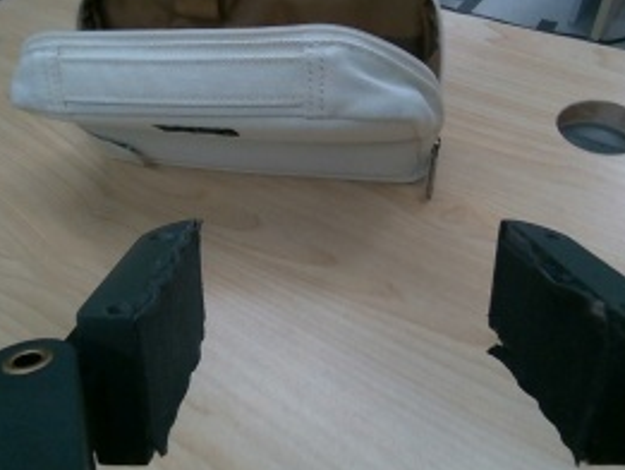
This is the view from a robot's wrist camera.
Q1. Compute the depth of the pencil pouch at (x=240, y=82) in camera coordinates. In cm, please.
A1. about 21.5 cm

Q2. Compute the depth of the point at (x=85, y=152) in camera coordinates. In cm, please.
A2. about 34.4 cm

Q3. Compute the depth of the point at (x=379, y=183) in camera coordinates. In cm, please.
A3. about 29.8 cm

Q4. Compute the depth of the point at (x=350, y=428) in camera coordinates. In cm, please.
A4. about 21.4 cm

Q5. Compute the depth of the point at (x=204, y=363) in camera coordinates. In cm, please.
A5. about 23.9 cm

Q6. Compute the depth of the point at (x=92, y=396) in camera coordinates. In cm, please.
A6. about 6.9 cm

